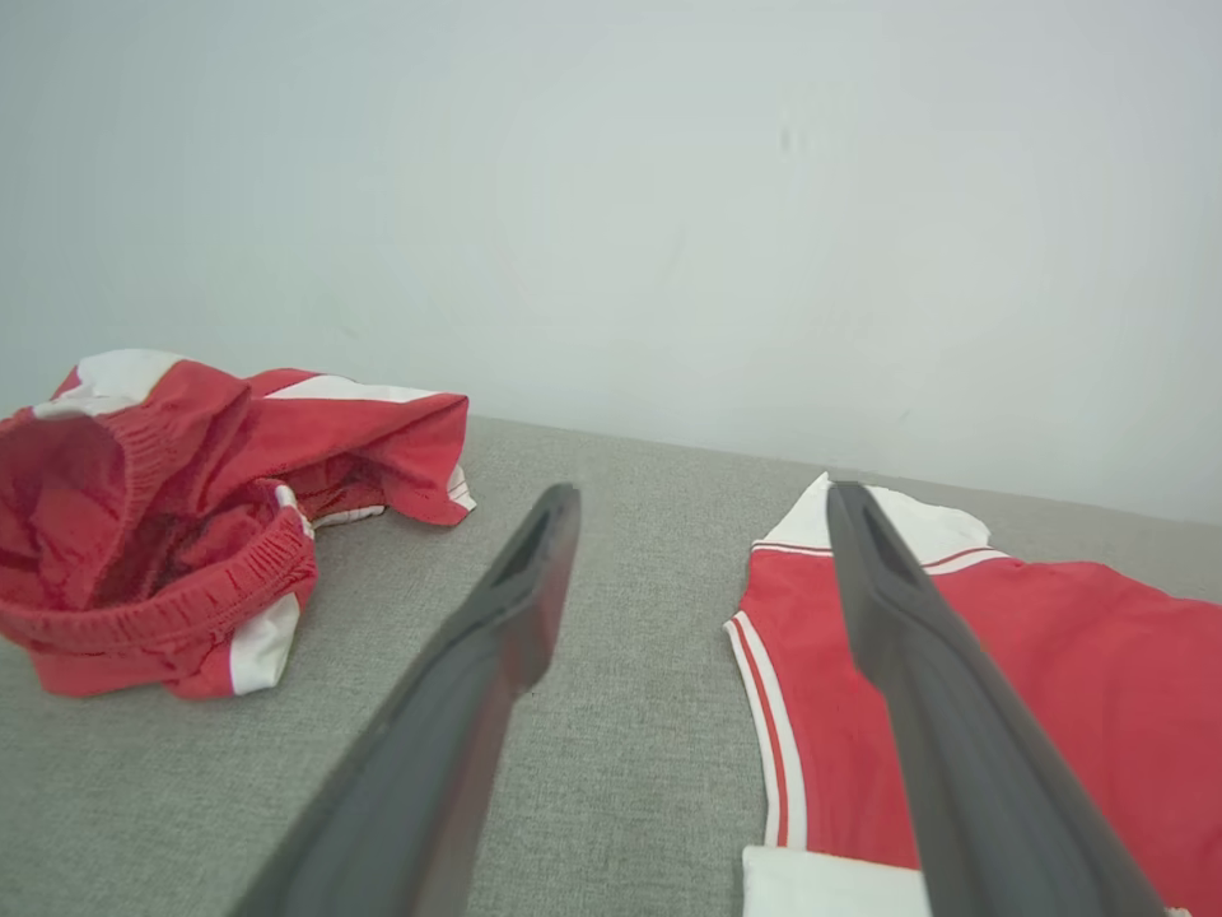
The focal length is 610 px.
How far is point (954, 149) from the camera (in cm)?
54.6
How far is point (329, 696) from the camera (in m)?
0.228
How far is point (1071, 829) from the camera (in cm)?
5.3
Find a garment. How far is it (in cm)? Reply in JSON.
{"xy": [131, 507], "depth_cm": 20.4}
